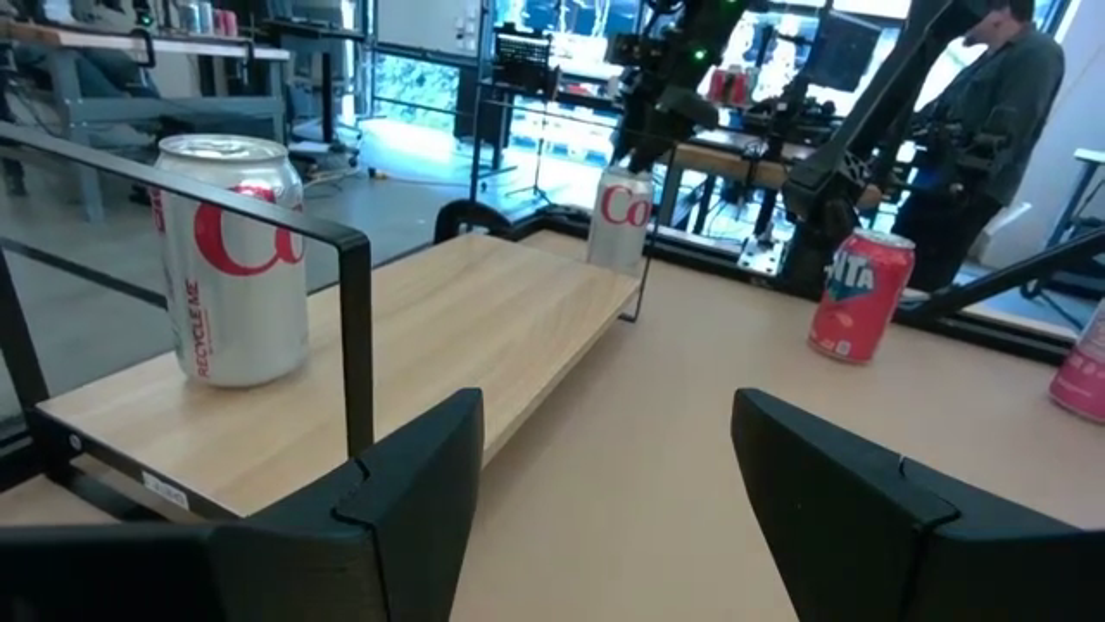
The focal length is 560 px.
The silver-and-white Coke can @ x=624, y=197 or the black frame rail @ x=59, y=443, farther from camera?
The silver-and-white Coke can
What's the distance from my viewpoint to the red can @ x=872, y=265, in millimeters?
About 512 millimeters
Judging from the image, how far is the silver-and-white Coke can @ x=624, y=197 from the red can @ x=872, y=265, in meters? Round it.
About 0.25 meters
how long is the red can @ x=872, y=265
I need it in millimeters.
About 126 millimeters
